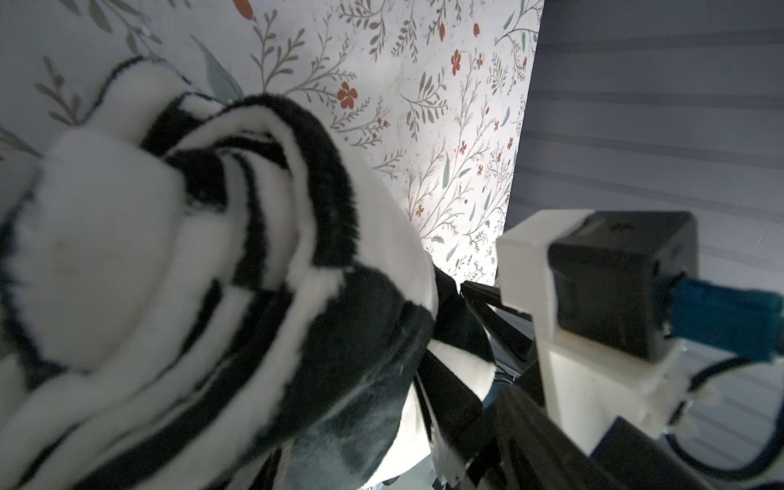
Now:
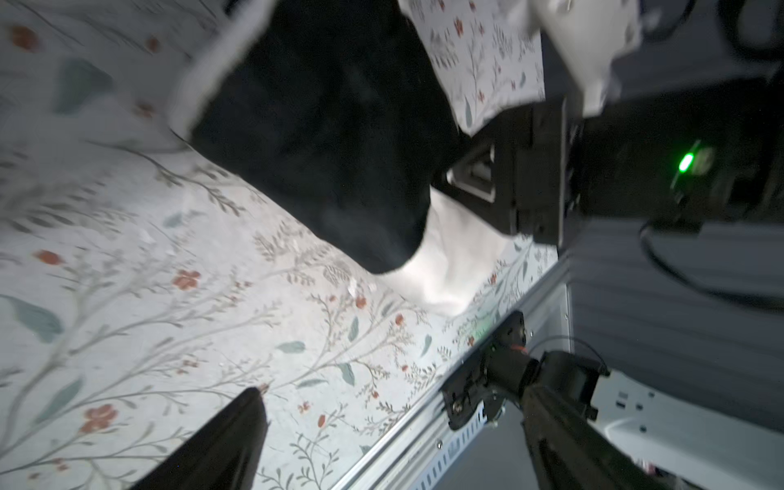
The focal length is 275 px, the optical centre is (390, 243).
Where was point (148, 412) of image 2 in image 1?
out of view
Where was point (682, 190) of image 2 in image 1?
moved
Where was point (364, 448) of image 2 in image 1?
out of view
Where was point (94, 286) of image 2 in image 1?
out of view
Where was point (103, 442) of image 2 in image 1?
out of view
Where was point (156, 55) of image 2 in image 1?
out of view
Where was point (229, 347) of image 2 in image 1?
out of view
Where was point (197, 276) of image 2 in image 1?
out of view
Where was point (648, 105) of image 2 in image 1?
moved
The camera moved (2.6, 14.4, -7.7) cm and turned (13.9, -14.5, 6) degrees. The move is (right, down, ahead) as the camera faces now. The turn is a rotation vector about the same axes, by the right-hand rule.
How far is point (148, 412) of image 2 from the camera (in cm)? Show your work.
Match in image 1: out of view, so can't triangulate
Estimated depth ≈ 17.9 cm
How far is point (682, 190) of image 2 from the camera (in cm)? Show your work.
Match in image 1: it moved, so can't triangulate
Estimated depth ≈ 11.3 cm
